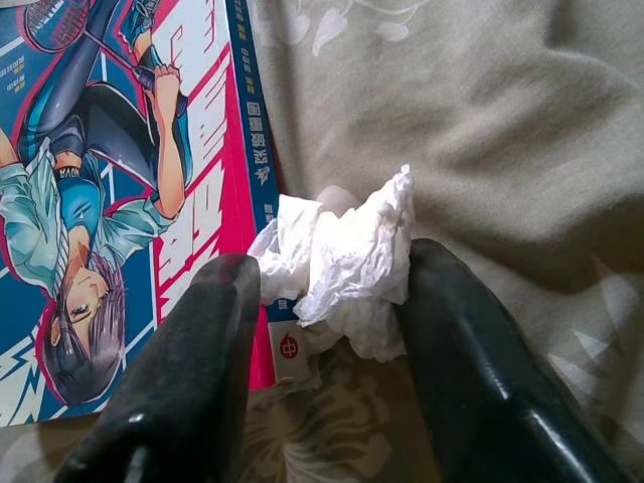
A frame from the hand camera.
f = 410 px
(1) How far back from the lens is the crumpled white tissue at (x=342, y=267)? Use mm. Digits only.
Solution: 95
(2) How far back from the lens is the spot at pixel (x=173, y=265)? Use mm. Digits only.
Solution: 141
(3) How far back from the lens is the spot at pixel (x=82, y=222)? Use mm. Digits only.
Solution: 171
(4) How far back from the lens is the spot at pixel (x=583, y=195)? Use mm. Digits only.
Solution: 97
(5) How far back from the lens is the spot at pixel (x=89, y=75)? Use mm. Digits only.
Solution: 184
